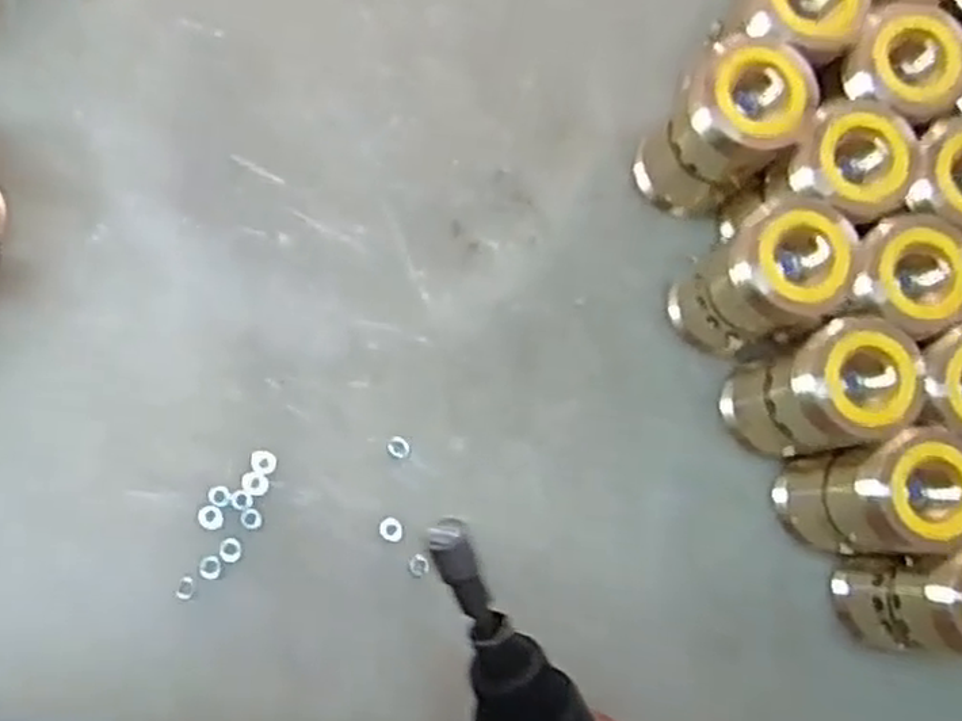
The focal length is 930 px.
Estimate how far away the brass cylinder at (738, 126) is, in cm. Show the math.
Edge pixels: (796, 52), (648, 201)
True size ~ 7.9 cm
Apparent size = sqrt((796 - 648)**2 + (201 - 52)**2) = 210 px
Depth = focal length * true size / apparent size = 930 * 7.9 / 210 = 35.0 cm
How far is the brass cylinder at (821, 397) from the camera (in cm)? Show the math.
Edge pixels: (738, 441), (919, 349)
True size ~ 7.4 cm
Apparent size = sqrt((919 - 738)**2 + (441 - 349)**2) = 203 px
Depth = focal length * true size / apparent size = 930 * 7.4 / 203 = 33.9 cm
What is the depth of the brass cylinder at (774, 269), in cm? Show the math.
Edge pixels: (691, 345), (844, 219)
True size ~ 7.3 cm
Apparent size = sqrt((844 - 691)**2 + (345 - 219)**2) = 198 px
Depth = focal length * true size / apparent size = 930 * 7.3 / 198 = 34.3 cm
